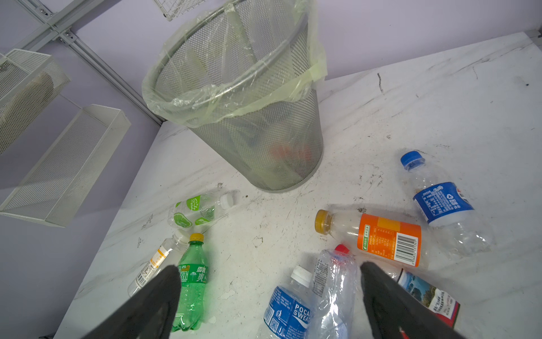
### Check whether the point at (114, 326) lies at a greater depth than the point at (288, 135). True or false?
False

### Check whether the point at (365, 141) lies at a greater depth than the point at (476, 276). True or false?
True

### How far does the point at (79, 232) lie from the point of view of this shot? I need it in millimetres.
590 mm

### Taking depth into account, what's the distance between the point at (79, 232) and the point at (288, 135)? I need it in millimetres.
724 mm

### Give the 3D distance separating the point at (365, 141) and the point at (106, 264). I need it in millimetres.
760 mm

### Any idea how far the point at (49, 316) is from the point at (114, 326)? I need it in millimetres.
795 mm

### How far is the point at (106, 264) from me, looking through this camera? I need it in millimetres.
546 mm

